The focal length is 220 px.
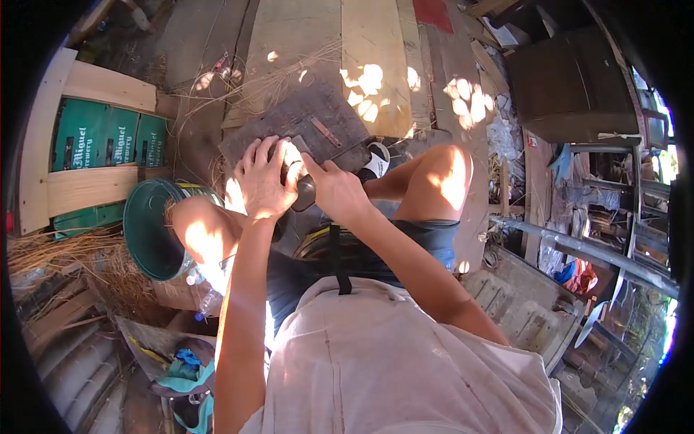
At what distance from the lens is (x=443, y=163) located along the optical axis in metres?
0.38

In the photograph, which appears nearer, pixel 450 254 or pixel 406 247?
pixel 406 247

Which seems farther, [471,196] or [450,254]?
[471,196]

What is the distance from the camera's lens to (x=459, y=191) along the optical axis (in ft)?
1.25

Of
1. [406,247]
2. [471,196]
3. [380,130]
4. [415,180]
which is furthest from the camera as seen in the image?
[471,196]

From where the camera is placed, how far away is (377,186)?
2.128 feet

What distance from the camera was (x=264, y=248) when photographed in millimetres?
337

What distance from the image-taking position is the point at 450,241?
424 millimetres

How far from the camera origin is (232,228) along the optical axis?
38.4 centimetres

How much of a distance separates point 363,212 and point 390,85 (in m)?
0.71

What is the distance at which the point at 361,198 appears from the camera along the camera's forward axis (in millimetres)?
347

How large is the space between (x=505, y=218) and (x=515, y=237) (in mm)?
247

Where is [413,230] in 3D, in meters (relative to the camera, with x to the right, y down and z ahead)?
(0.127, -0.001, 0.415)

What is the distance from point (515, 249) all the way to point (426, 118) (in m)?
1.07

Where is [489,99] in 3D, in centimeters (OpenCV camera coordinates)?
(88.0, -81.5, 98.9)

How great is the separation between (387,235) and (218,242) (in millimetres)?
292

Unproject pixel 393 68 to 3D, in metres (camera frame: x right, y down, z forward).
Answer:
(0.193, -0.671, 0.725)

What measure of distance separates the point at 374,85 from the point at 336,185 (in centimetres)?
65.8

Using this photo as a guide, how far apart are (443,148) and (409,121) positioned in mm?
467

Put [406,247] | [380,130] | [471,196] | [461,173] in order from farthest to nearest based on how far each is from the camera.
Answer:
1. [471,196]
2. [380,130]
3. [461,173]
4. [406,247]

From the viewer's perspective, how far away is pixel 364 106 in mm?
748

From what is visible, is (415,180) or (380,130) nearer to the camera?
(415,180)

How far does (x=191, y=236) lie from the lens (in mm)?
327
